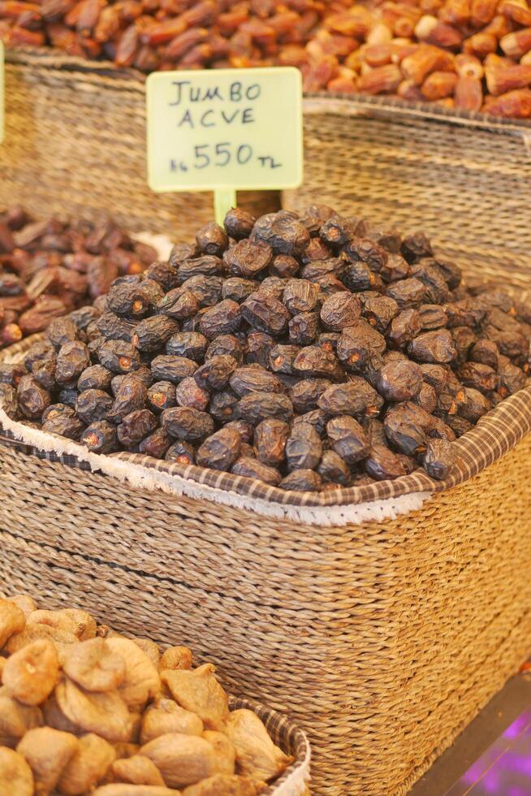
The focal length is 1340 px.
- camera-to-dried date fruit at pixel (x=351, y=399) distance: 75.9cm
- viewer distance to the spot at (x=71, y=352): 83.9cm
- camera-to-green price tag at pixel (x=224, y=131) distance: 99.1cm
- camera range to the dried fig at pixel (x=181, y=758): 66.6cm
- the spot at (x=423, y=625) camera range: 78.8cm
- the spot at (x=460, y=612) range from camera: 82.8cm
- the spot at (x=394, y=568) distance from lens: 74.4cm
